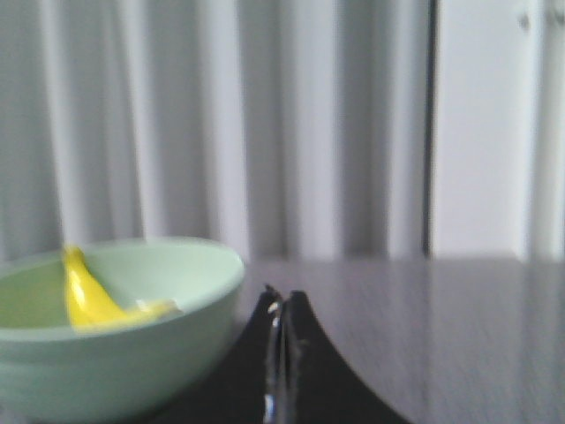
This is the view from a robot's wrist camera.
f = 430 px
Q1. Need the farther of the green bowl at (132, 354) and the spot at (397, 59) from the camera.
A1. spot at (397, 59)

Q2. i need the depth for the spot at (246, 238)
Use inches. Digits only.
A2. 26.5

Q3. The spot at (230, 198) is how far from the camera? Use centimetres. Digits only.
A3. 67.2

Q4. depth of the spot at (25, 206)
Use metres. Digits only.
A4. 0.714

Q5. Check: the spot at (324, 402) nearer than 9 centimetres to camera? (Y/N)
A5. Y.

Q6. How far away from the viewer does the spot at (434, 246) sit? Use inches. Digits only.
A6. 24.0

